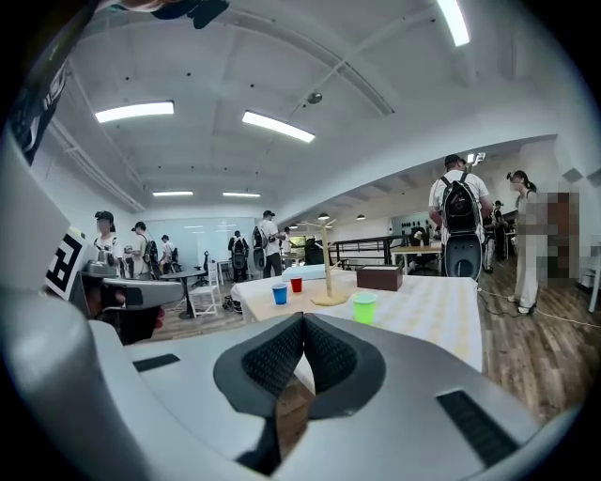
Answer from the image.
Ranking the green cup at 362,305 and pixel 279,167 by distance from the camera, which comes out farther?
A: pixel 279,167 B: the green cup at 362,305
A

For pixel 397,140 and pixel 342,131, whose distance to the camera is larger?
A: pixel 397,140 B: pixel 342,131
B

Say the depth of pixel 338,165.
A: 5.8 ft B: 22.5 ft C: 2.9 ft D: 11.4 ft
D

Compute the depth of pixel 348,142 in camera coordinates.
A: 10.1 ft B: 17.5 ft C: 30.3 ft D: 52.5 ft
A

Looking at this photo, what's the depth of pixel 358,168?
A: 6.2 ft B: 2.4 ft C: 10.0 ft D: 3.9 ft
C

